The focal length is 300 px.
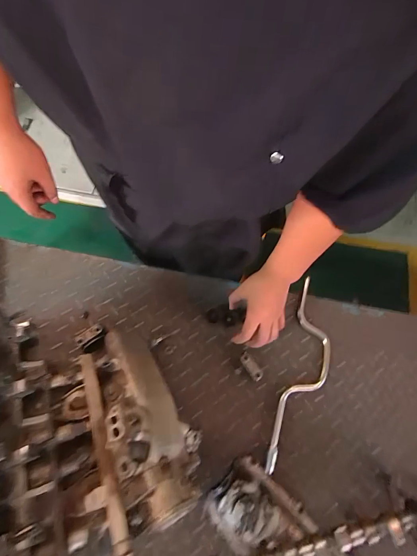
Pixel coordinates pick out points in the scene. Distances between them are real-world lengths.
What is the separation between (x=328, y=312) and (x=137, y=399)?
0.478 m

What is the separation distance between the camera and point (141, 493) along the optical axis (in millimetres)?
413

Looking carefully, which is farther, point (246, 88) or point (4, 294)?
point (4, 294)

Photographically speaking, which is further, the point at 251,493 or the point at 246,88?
the point at 251,493

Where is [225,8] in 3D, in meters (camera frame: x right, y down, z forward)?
(0.011, -0.164, 0.182)

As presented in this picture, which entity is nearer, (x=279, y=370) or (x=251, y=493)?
(x=251, y=493)

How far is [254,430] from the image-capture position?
60.8cm

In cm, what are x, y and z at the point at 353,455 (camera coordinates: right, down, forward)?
(29.6, 36.4, 60.8)

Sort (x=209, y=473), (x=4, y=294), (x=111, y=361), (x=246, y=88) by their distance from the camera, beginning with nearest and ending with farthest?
(x=246, y=88) → (x=111, y=361) → (x=209, y=473) → (x=4, y=294)

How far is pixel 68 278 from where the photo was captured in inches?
26.71

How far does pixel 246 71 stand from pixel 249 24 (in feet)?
0.078

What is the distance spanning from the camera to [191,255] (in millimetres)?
616

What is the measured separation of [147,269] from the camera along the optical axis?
0.705 meters

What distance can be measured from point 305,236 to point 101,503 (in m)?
0.480

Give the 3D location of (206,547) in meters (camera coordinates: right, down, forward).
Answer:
(-0.003, 0.501, 0.553)

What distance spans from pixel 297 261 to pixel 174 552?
1.892ft

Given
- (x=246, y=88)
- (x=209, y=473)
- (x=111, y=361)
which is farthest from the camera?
(x=209, y=473)

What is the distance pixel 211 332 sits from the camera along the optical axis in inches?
26.18

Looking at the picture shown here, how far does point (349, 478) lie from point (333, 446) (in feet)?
0.266

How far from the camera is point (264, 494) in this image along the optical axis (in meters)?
0.555

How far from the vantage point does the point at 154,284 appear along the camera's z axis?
692mm

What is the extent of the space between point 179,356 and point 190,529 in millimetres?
316

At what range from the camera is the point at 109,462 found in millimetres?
461
